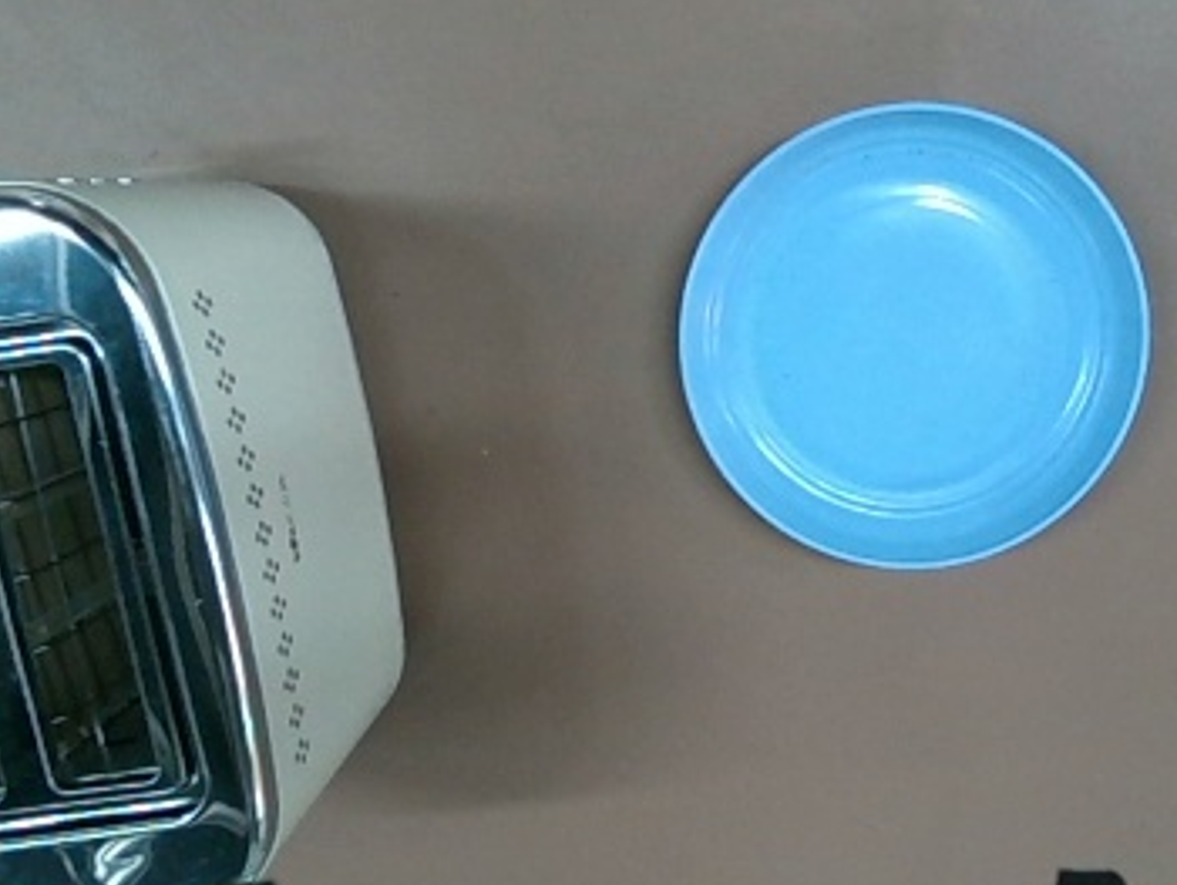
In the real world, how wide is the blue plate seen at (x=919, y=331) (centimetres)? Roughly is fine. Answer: The width of the blue plate seen at (x=919, y=331) is 20 centimetres.
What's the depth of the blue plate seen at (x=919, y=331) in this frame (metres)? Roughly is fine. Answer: The range from the camera to the blue plate seen at (x=919, y=331) is 0.57 metres.
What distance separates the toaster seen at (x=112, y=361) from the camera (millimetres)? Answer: The range from the camera to the toaster seen at (x=112, y=361) is 394 millimetres.
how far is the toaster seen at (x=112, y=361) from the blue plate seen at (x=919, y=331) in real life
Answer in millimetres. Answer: In the real scene, the blue plate seen at (x=919, y=331) and the toaster seen at (x=112, y=361) are separated by 318 millimetres, point to point.
